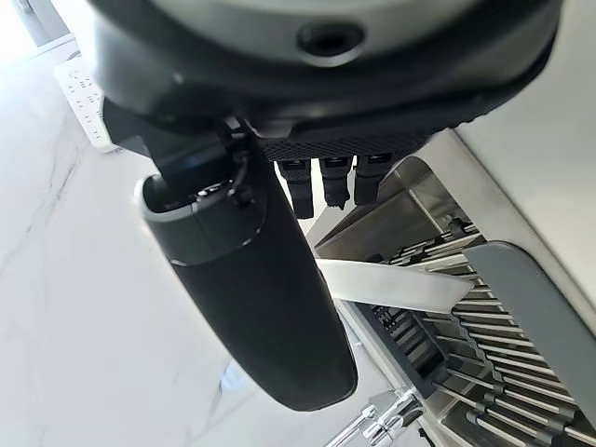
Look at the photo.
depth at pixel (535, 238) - 4.5 inches
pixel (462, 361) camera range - 15.3 inches
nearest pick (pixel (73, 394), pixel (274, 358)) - Pixel (274, 358)
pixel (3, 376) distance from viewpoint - 18.8 inches
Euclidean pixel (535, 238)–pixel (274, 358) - 4.5 inches
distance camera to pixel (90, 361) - 19.8 inches
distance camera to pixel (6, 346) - 19.3 inches
